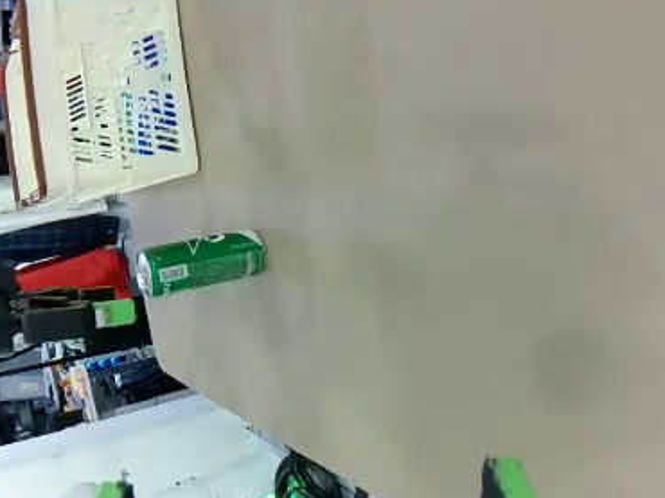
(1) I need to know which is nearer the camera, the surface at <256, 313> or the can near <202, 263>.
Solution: the can near <202, 263>
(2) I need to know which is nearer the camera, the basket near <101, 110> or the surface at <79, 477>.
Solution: the basket near <101, 110>
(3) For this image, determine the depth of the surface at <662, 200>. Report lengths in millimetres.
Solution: 299 millimetres
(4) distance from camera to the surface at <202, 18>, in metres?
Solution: 0.738 metres
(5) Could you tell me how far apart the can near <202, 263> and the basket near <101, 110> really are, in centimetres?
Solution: 25.4 centimetres
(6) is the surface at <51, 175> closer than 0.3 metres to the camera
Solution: no
